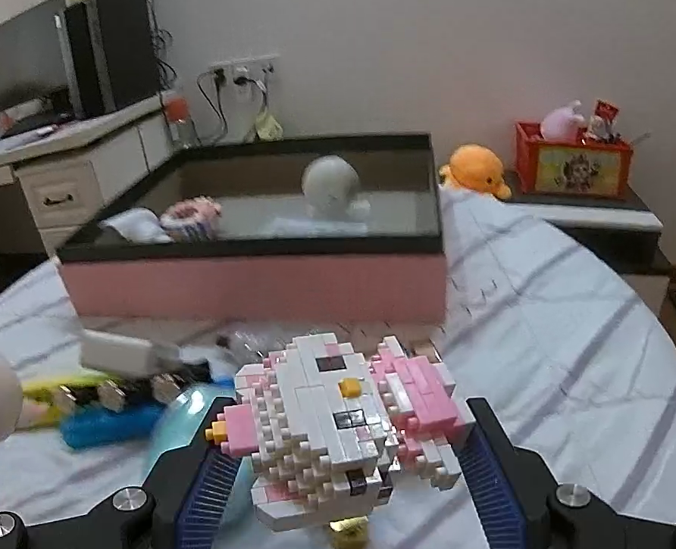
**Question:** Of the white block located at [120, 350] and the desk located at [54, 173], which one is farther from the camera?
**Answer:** The desk lies farther out.

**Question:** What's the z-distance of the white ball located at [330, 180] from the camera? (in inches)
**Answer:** The depth is 13.7 in.

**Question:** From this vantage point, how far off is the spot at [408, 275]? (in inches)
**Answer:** About 10.6 in from the camera.

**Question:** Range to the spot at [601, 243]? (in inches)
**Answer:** The depth is 42.6 in.

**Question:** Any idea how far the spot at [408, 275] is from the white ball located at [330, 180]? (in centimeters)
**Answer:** Around 11.6 cm, point to point.

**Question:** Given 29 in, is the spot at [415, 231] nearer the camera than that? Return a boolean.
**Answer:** true

